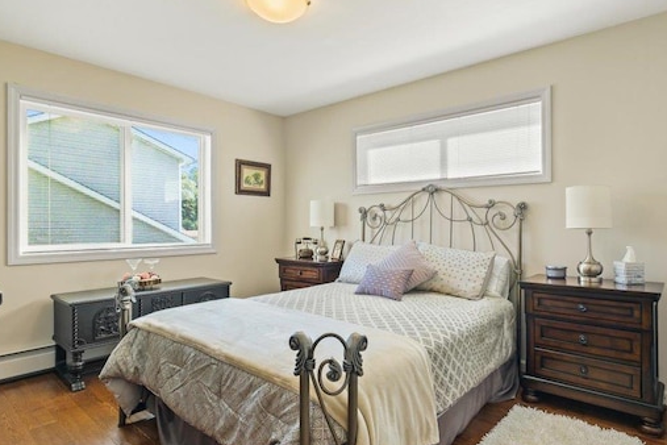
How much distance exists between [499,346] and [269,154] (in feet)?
11.8

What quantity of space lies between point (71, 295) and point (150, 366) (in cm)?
177

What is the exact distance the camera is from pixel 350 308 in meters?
2.50

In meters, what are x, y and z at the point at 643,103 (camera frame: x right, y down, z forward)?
(2.15, -0.82, 2.52)

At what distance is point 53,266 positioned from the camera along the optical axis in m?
3.45

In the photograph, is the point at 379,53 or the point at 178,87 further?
the point at 178,87

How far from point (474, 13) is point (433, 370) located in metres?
2.30

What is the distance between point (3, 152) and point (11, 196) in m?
0.35

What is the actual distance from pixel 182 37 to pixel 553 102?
2913 millimetres

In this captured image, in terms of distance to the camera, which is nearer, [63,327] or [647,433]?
[647,433]

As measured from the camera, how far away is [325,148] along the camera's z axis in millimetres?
4643

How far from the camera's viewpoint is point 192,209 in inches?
176

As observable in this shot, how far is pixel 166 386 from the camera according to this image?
196 cm

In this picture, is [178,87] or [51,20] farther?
[178,87]

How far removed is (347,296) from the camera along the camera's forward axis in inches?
114

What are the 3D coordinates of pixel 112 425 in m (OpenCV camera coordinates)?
(-1.33, 1.23, 2.46)

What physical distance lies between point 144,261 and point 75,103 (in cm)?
152

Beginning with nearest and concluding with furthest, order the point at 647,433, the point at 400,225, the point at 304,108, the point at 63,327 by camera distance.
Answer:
the point at 647,433
the point at 63,327
the point at 400,225
the point at 304,108

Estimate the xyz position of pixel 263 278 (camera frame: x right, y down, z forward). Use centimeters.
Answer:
(-85, 70, 493)

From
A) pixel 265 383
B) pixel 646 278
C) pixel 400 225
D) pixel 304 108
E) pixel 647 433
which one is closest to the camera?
pixel 265 383

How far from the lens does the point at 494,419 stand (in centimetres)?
235

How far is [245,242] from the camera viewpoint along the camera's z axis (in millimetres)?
4769

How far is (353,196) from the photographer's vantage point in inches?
171
